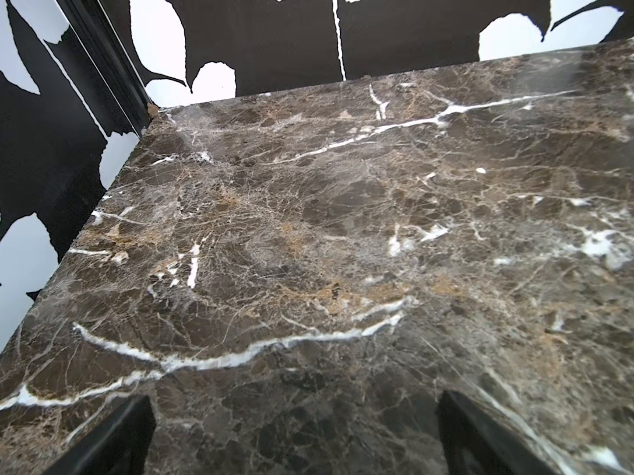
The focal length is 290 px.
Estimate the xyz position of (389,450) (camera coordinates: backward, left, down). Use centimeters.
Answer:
(-14.1, -3.3, 9.3)

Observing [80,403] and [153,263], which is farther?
[153,263]

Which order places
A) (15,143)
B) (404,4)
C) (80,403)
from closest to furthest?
(80,403) < (15,143) < (404,4)

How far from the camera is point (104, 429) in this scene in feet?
0.234

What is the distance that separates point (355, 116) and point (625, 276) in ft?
0.770

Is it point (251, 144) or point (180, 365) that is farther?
point (251, 144)

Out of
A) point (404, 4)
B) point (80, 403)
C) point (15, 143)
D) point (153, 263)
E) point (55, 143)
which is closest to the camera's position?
point (80, 403)

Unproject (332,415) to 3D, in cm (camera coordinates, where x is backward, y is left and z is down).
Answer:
(-15.1, -0.7, 8.5)

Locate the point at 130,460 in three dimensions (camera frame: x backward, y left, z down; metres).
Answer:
(-0.079, 0.054, 0.060)

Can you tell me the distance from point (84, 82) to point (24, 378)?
0.324 m

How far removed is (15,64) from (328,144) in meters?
0.317

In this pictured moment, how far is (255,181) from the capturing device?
0.272 meters

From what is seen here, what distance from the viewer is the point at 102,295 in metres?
0.212

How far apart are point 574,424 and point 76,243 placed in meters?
0.359

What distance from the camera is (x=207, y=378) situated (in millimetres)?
167

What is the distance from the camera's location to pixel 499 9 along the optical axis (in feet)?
1.128

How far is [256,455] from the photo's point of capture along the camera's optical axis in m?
0.143

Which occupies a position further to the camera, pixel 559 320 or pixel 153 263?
pixel 153 263

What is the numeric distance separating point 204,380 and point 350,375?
0.084 m

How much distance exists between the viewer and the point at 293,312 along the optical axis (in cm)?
18.7

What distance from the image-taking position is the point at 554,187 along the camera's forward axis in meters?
0.225

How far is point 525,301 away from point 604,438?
62mm

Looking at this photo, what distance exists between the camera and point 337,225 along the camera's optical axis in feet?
0.745
